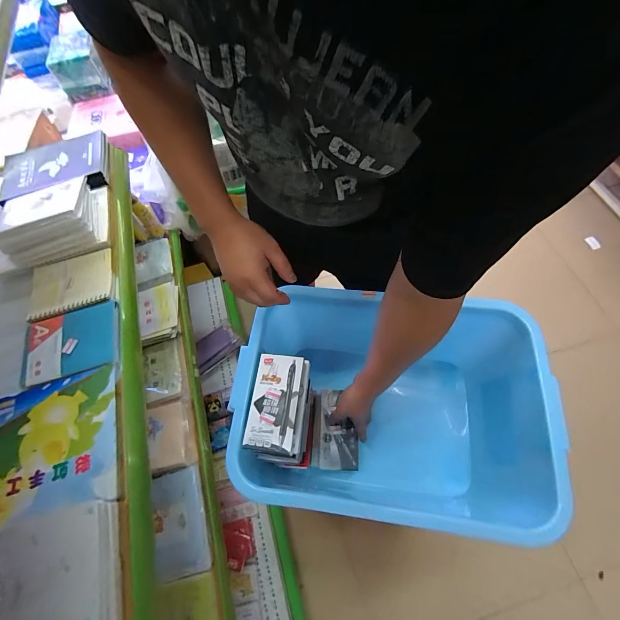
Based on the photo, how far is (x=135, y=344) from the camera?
0.536 metres

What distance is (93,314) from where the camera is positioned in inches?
20.86

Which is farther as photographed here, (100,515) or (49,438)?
(49,438)

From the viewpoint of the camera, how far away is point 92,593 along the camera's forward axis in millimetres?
350

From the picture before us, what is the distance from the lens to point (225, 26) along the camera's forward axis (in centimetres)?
22.5

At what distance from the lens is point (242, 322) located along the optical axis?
4.230 ft

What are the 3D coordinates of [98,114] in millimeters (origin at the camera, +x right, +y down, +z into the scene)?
(-721, -665, 1111)

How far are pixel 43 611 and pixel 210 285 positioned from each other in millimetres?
1000

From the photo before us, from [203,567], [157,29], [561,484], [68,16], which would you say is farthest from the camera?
[68,16]

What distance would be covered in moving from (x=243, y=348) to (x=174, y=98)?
1.192 feet

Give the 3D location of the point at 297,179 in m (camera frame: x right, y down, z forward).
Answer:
(-0.013, -0.137, 0.342)

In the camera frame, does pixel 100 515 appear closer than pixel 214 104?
No

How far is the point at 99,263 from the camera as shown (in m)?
0.578

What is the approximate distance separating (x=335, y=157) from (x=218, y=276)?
1.066 meters

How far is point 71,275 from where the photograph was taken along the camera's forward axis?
0.576 m

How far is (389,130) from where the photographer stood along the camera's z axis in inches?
8.74

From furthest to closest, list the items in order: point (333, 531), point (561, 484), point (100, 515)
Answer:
point (333, 531) > point (561, 484) > point (100, 515)

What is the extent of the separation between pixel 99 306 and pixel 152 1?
445 millimetres

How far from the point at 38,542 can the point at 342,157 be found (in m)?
0.540

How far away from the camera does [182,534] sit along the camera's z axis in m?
0.624

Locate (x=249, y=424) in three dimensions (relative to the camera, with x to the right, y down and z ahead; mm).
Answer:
(-91, 172, 489)

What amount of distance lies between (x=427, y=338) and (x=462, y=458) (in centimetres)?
40.9

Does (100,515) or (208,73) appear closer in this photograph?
(208,73)
